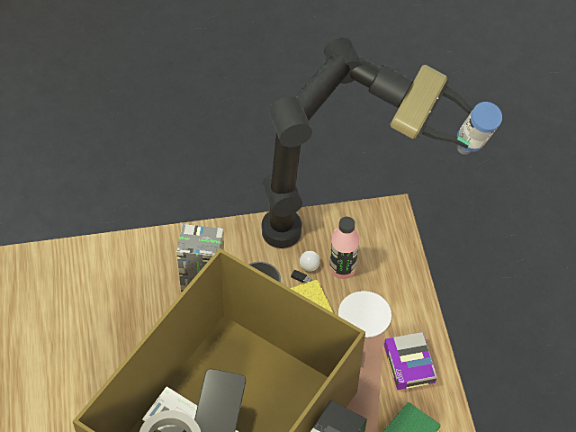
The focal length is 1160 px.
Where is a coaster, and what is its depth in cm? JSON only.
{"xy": [366, 312], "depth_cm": 220.5}
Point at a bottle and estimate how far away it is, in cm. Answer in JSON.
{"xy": [480, 126], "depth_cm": 215.4}
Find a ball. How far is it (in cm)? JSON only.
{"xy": [310, 261], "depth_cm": 223.3}
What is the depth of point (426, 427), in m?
2.031
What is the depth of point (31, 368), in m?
2.129
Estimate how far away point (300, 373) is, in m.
2.129
